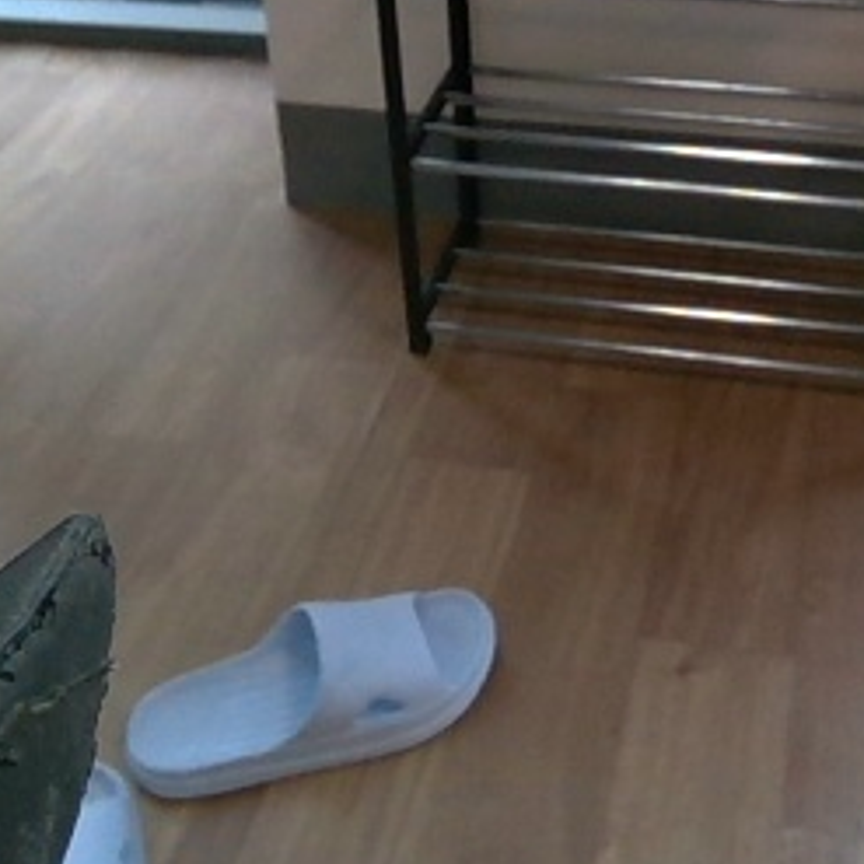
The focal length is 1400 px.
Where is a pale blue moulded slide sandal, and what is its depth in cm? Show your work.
Position in the image: (355, 680)
Endpoints: (126, 731), (494, 643)
Size in pixels = √((494 − 126)² + (731 − 643)²) = 378 px
Real size ≈ 22.4 cm
Depth = focal length × real size ÷ size in pixels = 1400 × 22.4 ÷ 378 = 83.0 cm
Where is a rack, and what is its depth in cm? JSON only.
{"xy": [774, 267], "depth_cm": 127.7}
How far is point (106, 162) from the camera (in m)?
1.43
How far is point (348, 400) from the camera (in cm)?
109.4
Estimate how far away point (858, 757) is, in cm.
82.2
